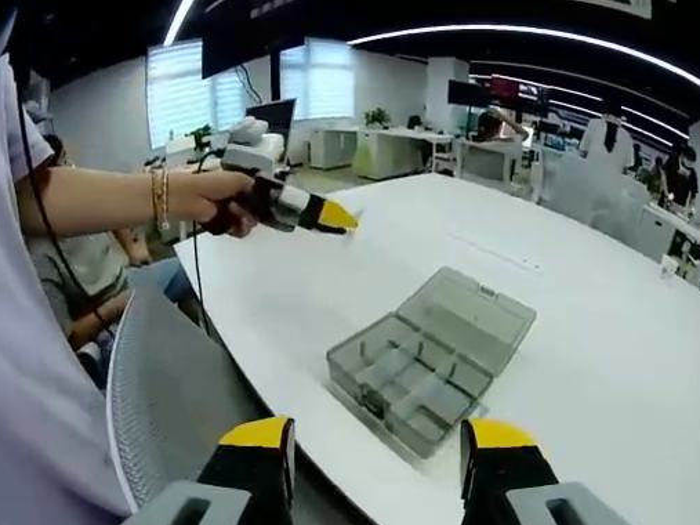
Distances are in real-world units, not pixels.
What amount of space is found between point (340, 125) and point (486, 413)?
5.454 metres

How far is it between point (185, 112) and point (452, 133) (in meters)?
4.090

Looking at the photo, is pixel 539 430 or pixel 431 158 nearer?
pixel 539 430

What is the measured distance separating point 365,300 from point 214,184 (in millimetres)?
303

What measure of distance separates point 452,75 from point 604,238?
553.1 centimetres

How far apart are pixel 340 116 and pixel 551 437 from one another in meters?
5.592

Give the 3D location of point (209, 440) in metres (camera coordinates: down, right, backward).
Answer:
(0.159, -0.134, -0.210)

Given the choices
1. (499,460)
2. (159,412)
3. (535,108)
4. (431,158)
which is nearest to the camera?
(499,460)

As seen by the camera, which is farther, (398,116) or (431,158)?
(398,116)

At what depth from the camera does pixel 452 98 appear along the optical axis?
132.62 inches

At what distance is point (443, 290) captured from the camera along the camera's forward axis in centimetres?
40.5

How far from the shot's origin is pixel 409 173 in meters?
4.370

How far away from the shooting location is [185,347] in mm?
291

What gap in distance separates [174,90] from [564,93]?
676.2cm

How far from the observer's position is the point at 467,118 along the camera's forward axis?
11.617 ft

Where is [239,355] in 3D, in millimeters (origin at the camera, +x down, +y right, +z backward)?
(128, -158, -375)

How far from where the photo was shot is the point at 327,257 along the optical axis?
0.616 meters

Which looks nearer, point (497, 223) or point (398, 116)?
point (497, 223)

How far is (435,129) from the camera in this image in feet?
14.461

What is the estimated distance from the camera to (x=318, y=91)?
4.539 metres

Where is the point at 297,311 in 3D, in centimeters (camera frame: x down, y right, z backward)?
(7.8, -8.5, -46.1)

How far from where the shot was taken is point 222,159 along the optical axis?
31.4 cm

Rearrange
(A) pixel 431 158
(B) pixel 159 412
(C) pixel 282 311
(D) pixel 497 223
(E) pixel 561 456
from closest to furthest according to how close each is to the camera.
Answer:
1. (B) pixel 159 412
2. (E) pixel 561 456
3. (C) pixel 282 311
4. (D) pixel 497 223
5. (A) pixel 431 158
